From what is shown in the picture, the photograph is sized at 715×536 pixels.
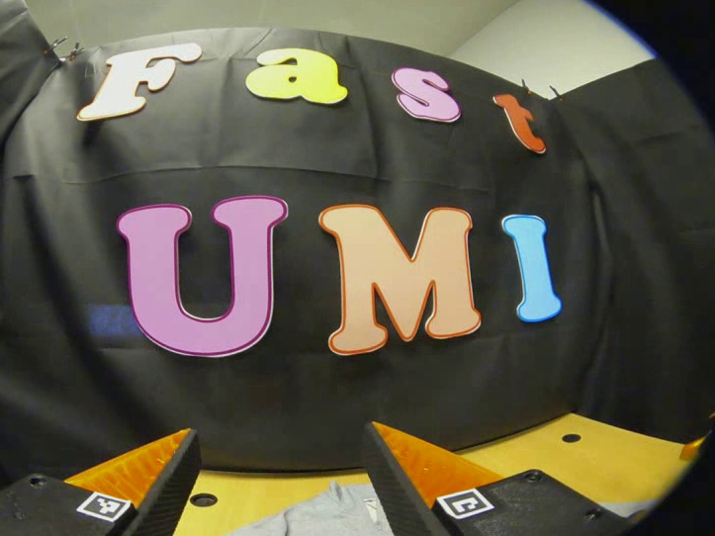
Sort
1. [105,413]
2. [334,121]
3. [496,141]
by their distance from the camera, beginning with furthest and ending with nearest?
[496,141] → [334,121] → [105,413]

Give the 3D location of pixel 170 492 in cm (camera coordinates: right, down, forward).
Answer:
(-5.8, 8.8, 6.7)

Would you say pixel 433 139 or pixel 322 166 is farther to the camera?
pixel 433 139

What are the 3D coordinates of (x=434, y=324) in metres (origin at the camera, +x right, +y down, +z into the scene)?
(0.156, 0.123, 0.604)

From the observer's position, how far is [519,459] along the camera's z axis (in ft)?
1.669

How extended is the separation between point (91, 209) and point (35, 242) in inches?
5.84

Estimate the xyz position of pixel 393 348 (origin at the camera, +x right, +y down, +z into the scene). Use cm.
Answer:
(7.2, 17.0, 58.0)

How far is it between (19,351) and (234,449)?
49.9 centimetres

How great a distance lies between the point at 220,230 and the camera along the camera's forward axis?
1.678 feet

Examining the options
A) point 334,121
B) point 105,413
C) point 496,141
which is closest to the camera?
point 105,413

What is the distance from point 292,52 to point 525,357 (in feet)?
3.301

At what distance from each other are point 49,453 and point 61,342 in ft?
0.975

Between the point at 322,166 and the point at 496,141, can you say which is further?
the point at 496,141

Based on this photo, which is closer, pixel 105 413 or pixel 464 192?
pixel 105 413

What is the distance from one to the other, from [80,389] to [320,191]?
25.56 inches

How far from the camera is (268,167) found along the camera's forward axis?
1.819ft

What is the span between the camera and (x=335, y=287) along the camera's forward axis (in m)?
0.558

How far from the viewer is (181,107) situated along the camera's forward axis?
517mm

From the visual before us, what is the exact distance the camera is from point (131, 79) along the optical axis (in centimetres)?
48.5

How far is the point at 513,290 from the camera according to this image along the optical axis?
0.677 m

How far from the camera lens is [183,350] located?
47.2 cm

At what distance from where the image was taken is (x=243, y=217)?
0.501 m

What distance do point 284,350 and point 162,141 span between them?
523 mm
